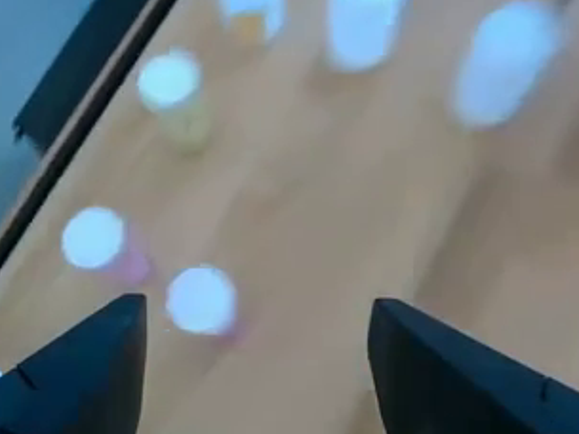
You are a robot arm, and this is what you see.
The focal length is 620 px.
If this photo were mirrored left-to-right, would the white-capped bottle @ 519,35 then appear to the left of the white cap @ 202,294? Answer: Yes
Looking through the camera, which side of the white-capped bottle @ 519,35 does the white cap @ 202,294 not sit on, right or left? Answer: Right
